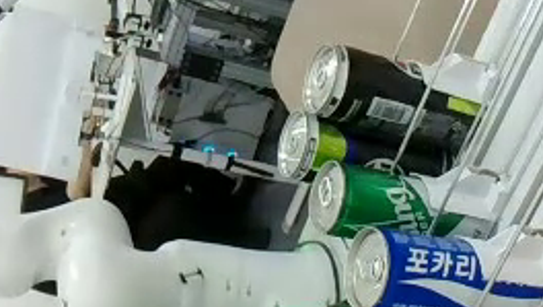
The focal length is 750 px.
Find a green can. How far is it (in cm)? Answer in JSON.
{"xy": [354, 198], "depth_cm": 49.7}
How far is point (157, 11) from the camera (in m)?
2.701
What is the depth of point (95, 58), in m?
2.700
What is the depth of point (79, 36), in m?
2.685
